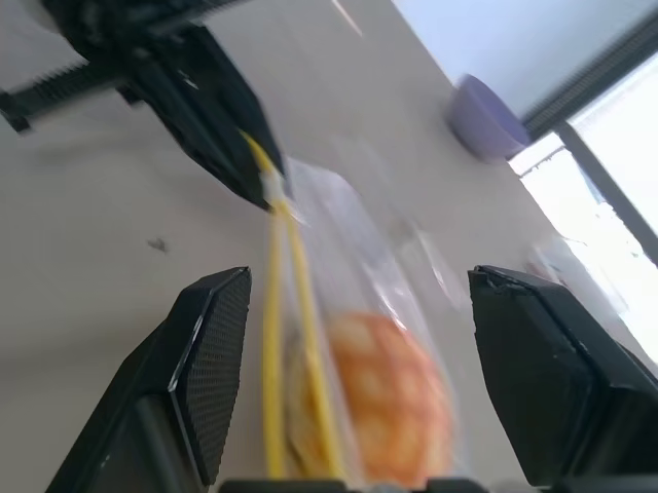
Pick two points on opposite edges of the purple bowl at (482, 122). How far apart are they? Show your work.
Actual size ≈ 11.9 cm
Opposite edges: (454, 90), (511, 155)
Apparent size = sqrt((511 - 454)^2 + (155 - 90)^2) = 86 px
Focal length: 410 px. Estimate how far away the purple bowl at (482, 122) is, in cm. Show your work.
Distance = focal length * actual size / apparent size = 410 * 11.9 / 86 = 56.7 cm
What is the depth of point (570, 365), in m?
0.063
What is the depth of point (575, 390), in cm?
6.2
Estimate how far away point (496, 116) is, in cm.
59.7
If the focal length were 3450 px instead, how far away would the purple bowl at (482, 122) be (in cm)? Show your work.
Distance = focal length * actual size / apparent size = 3450 * 11.9 / 86 = 477.4 cm
